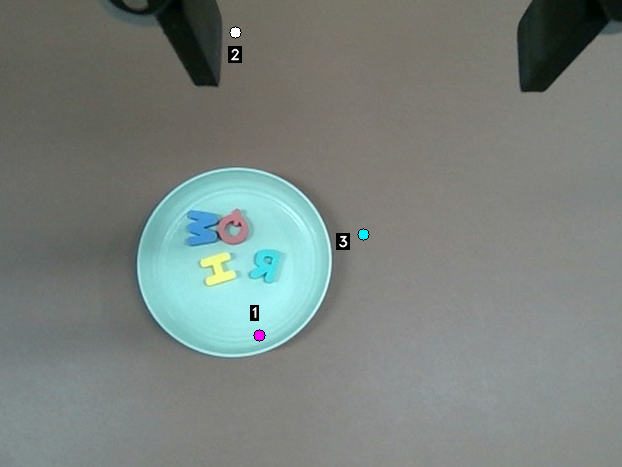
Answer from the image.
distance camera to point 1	53.0 centimeters.
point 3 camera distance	56.5 centimeters.
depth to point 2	62.1 centimeters.
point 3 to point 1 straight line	15.8 centimeters.
